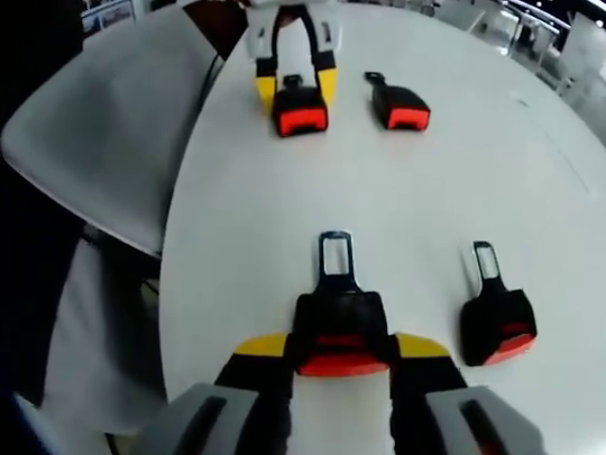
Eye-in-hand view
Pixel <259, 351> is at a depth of 0.089m.
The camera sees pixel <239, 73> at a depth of 0.336m.
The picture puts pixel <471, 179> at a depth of 0.182m.
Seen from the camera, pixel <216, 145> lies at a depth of 0.230m.
